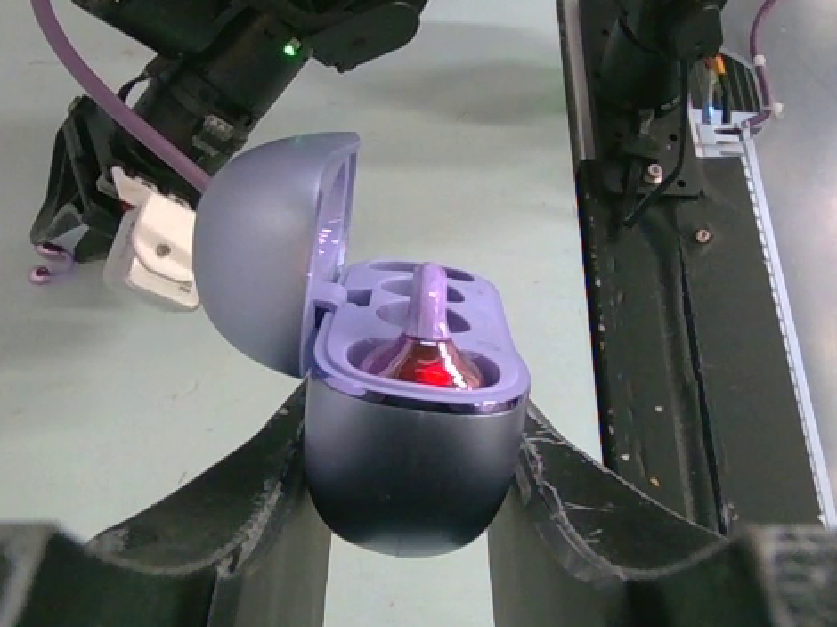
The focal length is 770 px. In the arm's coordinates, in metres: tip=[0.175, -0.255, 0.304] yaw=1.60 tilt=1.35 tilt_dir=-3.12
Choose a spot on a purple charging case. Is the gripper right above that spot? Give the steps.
Purple charging case: at (410, 446)
Spot straight below the gripper: (415, 394)
Offset right in the picture: about -0.002 m
Offset up in the picture: about -0.028 m
Picture right, in the arm's axes = (cos(yaw), sin(yaw)) = (cos(1.60), sin(1.60)) = (-0.029, 1.000)
Picture up, in the arm's axes = (-sin(yaw), cos(yaw)) = (-1.000, -0.029)
Move = offset right * picture right + offset up * picture up = -0.002 * (-0.029, 1.000) + (-0.028) * (-1.000, -0.029) = (0.028, -0.001) m
New position = tip + move = (0.175, -0.255) + (0.028, -0.001) = (0.203, -0.256) m
Distance to move = sqrt(0.028^2 + (-0.001)^2) = 0.028 m
Lined up (within 0.02 m)? 0.028 >= 0.02, so no
